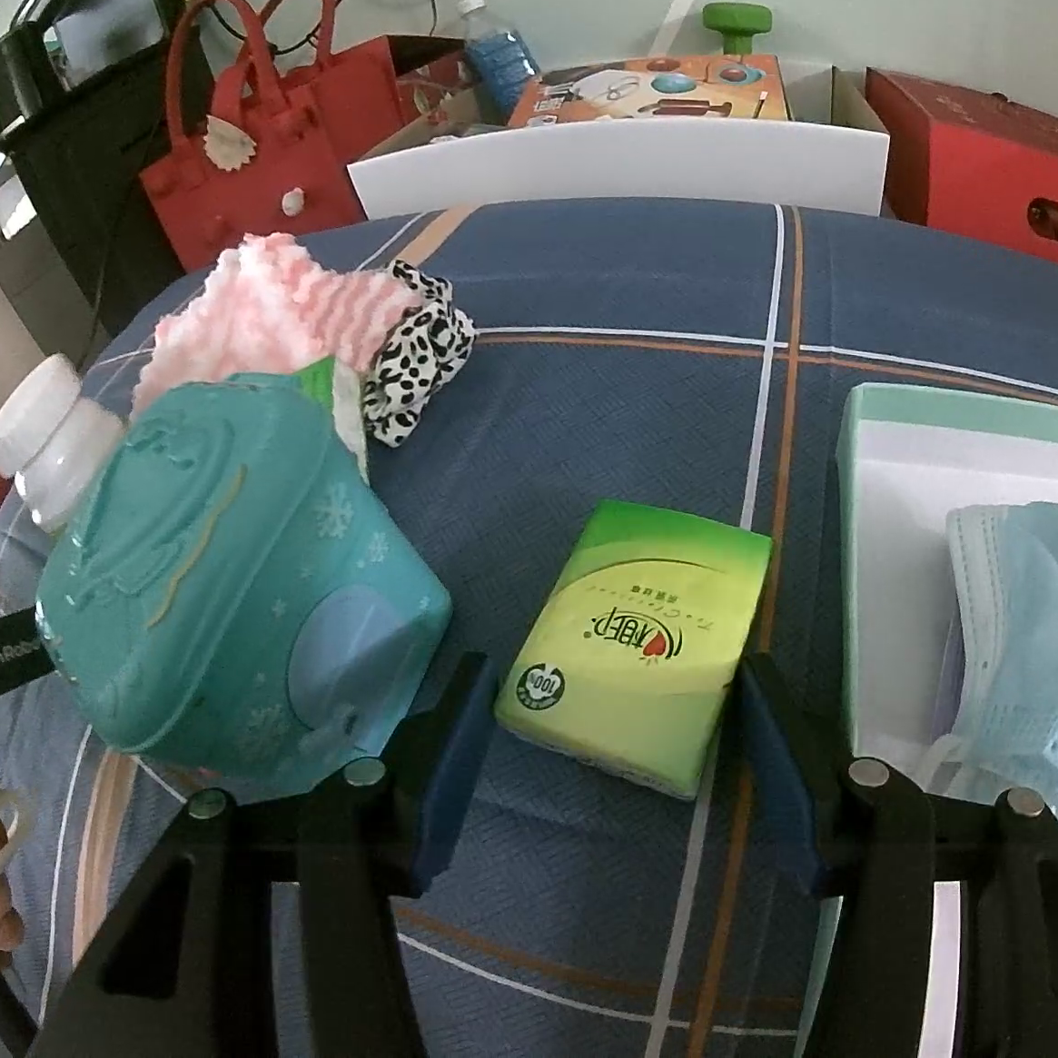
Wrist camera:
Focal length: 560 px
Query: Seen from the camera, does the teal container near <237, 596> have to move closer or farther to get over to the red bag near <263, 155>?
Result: Farther.
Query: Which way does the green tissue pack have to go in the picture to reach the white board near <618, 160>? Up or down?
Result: Up.
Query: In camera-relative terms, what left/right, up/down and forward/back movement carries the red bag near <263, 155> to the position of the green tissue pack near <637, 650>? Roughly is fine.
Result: Right by 32 cm / down by 36 cm / back by 24 cm.
